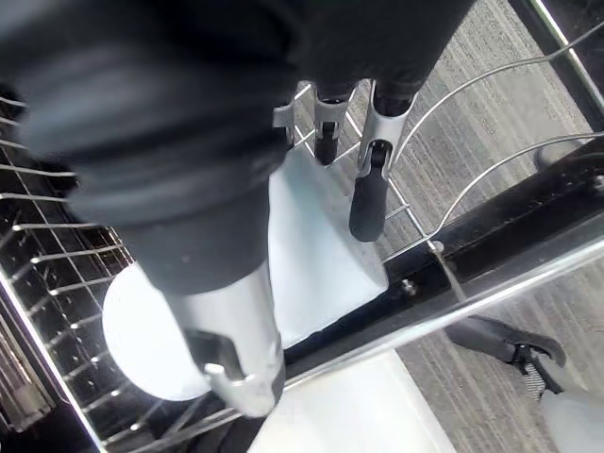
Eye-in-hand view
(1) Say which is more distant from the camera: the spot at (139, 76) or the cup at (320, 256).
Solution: The cup at (320, 256)
